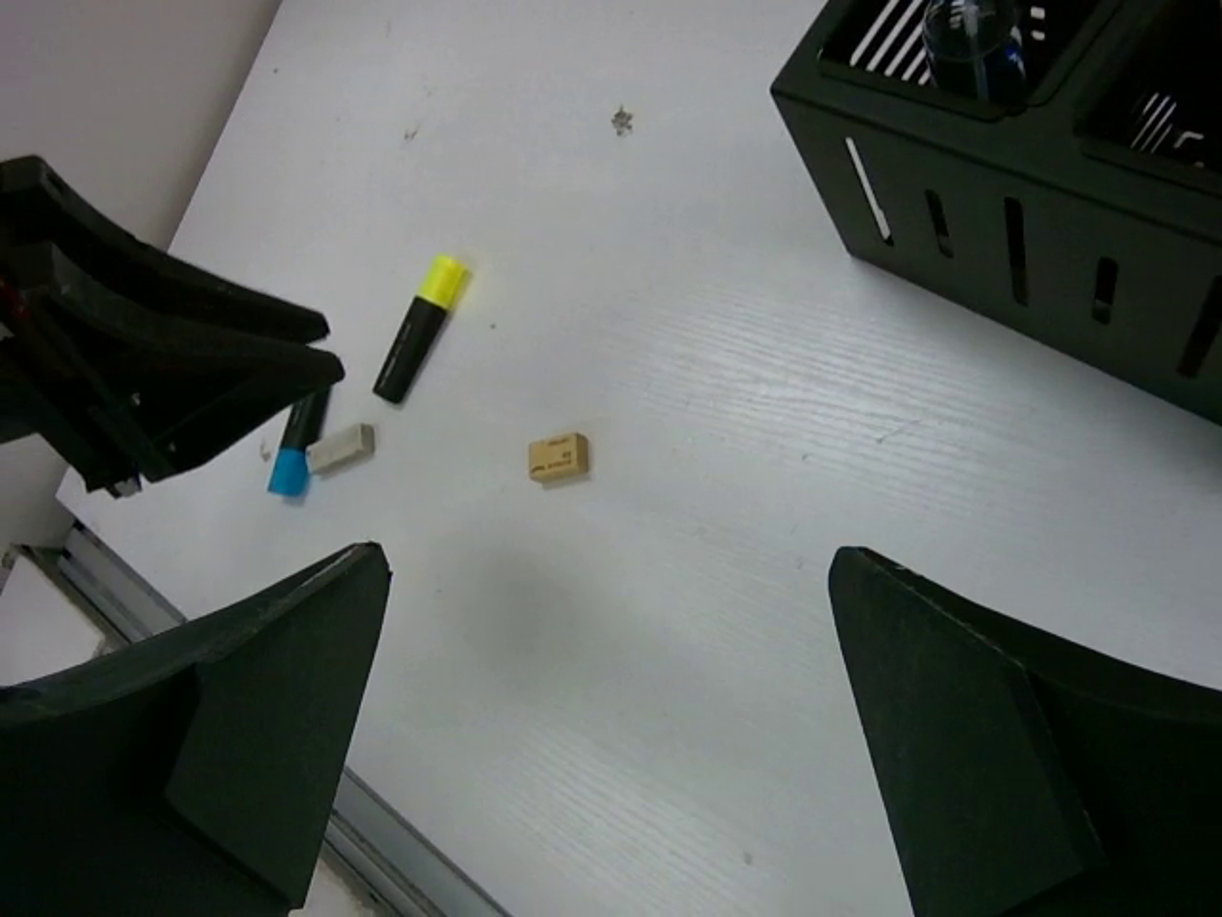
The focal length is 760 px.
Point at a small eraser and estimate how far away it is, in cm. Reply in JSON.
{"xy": [562, 457], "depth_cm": 41.7}
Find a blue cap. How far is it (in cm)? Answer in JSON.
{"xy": [291, 472], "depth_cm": 53.0}
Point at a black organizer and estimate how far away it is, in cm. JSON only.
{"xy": [1062, 211], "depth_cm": 22.1}
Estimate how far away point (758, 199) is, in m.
0.410
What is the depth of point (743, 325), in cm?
39.5
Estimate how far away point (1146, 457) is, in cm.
29.1
